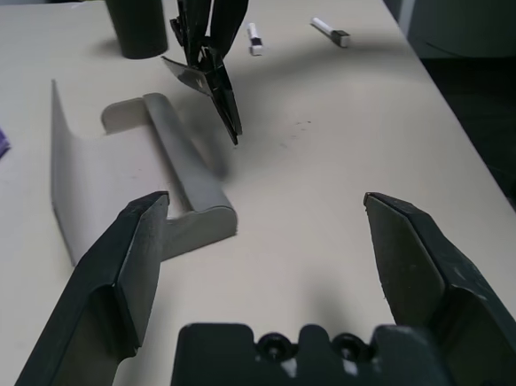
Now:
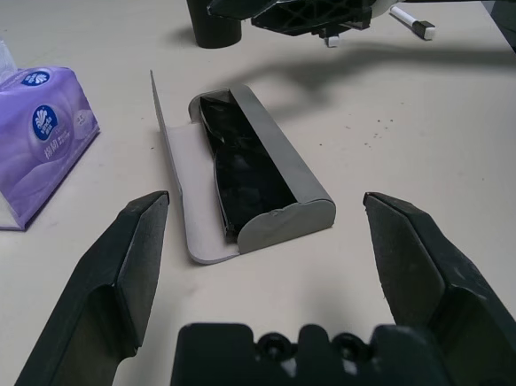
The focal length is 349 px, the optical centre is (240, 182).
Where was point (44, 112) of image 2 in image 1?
out of view
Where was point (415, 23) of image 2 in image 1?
[333, 32]
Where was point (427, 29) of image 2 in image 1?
[343, 37]
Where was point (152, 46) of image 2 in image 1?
[75, 57]
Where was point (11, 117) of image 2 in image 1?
out of view
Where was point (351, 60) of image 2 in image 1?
[270, 69]
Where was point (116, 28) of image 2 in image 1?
[39, 39]
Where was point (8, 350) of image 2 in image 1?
out of view
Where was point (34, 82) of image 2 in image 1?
out of view
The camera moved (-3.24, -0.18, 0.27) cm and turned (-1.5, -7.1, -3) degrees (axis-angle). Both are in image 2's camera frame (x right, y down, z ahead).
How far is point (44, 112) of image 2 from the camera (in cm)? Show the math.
In image 1: out of view, so can't triangulate
Estimated depth ≈ 24.7 cm
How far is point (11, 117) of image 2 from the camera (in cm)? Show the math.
In image 1: out of view, so can't triangulate
Estimated depth ≈ 22.2 cm
